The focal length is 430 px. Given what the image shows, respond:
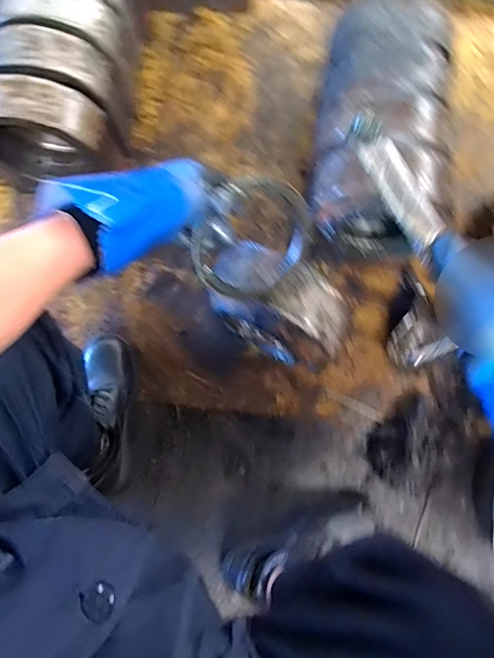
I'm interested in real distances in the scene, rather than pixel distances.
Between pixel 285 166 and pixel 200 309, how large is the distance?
1.155 ft

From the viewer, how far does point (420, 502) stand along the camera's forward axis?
766 mm

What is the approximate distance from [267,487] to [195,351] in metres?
0.279

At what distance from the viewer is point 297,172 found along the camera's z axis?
88.2cm

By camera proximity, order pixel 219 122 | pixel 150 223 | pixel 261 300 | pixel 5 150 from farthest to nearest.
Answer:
pixel 219 122 → pixel 5 150 → pixel 261 300 → pixel 150 223

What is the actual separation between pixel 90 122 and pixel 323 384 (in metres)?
0.618

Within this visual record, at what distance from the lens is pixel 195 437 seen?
0.802 meters

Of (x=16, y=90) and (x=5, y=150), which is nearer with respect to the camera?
(x=16, y=90)

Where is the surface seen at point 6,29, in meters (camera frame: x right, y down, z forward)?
(-0.407, -0.508, 0.728)

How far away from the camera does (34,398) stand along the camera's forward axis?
0.433 metres

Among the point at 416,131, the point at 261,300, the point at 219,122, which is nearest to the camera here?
the point at 261,300

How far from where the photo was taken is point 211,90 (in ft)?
3.014

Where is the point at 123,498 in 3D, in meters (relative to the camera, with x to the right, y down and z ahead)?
(-0.214, 0.293, 0.769)

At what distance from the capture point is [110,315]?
0.851 m

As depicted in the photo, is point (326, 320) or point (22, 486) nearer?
point (22, 486)

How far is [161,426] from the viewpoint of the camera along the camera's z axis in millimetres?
802

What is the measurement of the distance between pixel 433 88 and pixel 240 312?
484mm

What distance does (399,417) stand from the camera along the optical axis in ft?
2.574

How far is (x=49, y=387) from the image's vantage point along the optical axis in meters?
0.454

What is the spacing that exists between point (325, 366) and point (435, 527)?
0.340 metres

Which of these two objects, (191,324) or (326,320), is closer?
(326,320)

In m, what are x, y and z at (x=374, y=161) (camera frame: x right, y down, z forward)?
(0.124, -0.162, 0.412)

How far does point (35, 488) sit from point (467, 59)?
3.774 feet
